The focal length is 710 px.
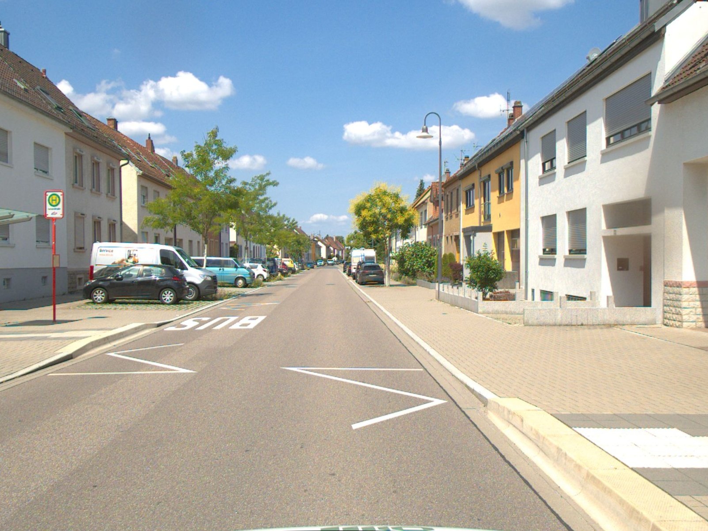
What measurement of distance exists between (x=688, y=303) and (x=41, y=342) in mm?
13382

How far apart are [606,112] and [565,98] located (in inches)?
130

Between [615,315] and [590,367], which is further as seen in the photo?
[615,315]

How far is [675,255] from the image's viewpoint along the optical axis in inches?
634

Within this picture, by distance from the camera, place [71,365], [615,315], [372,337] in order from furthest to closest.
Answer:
[615,315] → [372,337] → [71,365]

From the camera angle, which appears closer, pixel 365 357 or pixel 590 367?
pixel 590 367

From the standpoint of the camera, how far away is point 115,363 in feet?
37.4

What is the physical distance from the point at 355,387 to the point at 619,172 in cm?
1318

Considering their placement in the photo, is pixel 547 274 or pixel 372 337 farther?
pixel 547 274

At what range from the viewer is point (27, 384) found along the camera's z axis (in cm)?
938

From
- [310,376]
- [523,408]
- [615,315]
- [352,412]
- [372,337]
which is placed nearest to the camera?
[523,408]

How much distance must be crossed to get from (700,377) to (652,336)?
16.0 feet

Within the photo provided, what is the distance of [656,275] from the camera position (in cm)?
1719

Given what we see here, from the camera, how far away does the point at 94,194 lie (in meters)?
36.4

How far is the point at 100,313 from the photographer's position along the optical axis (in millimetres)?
22853

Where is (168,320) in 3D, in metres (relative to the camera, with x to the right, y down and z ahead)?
(-5.32, 1.49, 20.41)

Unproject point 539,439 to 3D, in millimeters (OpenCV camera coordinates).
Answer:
(1623, 1453, 6312)

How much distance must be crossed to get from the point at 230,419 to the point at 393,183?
123 feet

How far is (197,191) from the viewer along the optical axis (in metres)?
30.8

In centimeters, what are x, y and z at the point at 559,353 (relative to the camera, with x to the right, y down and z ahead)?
(337, 137, 1183)

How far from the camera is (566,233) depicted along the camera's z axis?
951 inches

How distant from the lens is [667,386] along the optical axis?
8.39m

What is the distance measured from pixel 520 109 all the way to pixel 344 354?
4053cm
